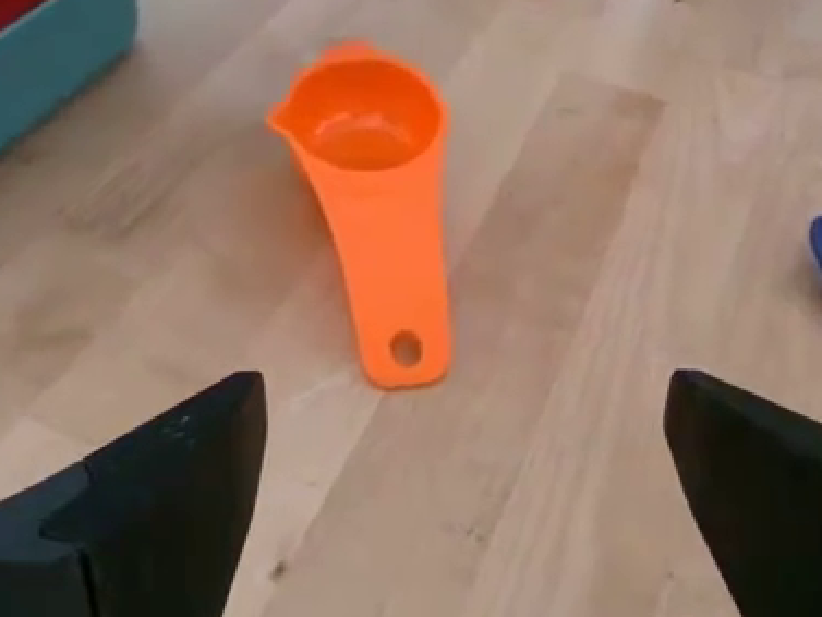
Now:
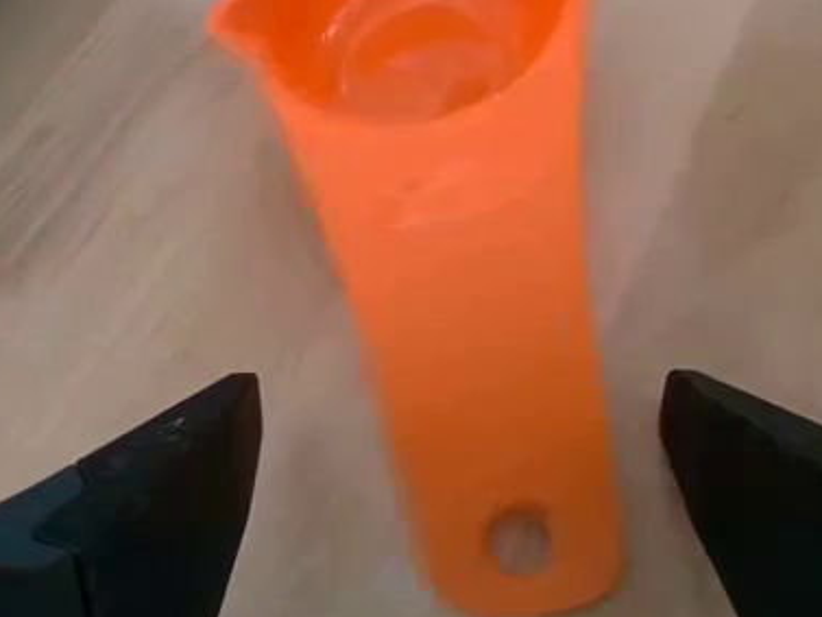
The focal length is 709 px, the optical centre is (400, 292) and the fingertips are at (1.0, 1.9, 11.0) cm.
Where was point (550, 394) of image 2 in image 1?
[423, 286]
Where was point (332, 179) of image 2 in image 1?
[324, 192]
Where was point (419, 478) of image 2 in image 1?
[361, 320]
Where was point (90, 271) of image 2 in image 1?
[168, 240]
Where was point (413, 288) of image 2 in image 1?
[361, 241]
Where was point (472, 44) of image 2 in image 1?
[391, 144]
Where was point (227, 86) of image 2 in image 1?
[248, 157]
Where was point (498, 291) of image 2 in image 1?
[402, 244]
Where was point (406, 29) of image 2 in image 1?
[359, 135]
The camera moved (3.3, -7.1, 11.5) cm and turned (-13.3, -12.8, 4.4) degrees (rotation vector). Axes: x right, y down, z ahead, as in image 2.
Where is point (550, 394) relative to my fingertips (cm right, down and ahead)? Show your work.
Match in image 1: (423, 286)
Lens distortion: small
With the camera's turn undone = (423, 286) rotated by (13.3, 12.8, -4.4) degrees = (582, 106)
Disparity in y = 106 - 394 = -288 px
Pixels from centre = 106 - 292 = -186 px
Depth = (focal length * move down - pixels from centre * move ahead) / disparity = (709 * (-7.1) - (-186) * 11.5) / (-288) = (-5033.9 - (-2139)) / (-288) = -2894.9 / (-288) = 10.1 cm
Right of the camera = (x - centre x) * depth / focal length = (550 - 400) * 10.1 / 709 = 2.1 cm
Down from the camera = (y - centre y) * depth / focal length = (394 - 292) * 10.1 / 709 = 1.5 cm
From the fingertips = (right, down, depth) - fingertips = (2.1, 1.5, 10.1) - (1.0, 1.9, 11.0) = (1.1, -0.4, -0.9) cm
Would the fingertips close on that exact spot? yes
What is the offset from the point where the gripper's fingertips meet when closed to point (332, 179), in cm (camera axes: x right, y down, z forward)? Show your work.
Match in image 1: (324, 192)
Lens distortion: small
With the camera's turn undone = (324, 192) rotated by (13.3, 12.8, -4.4) degrees = (469, 15)
Disparity in y = 15 - 179 = -164 px
Pixels from centre = 15 - 292 = -277 px
Depth = (focal length * move down - pixels from centre * move ahead) / disparity = (709 * (-7.1) - (-277) * 11.5) / (-164) = (-5033.9 - (-3185.5)) / (-164) = -1848.4 / (-164) = 11.3 cm
Right of the camera = (x - centre x) * depth / focal length = (332 - 400) * 11.3 / 709 = -1.1 cm
Down from the camera = (y - centre y) * depth / focal length = (179 - 292) * 11.3 / 709 = -1.8 cm
From the fingertips = (right, down, depth) - fingertips = (-1.1, -1.8, 11.3) - (1.0, 1.9, 11.0) = (-2.1, -3.7, 0.3) cm
Would the fingertips close on that exact spot? no
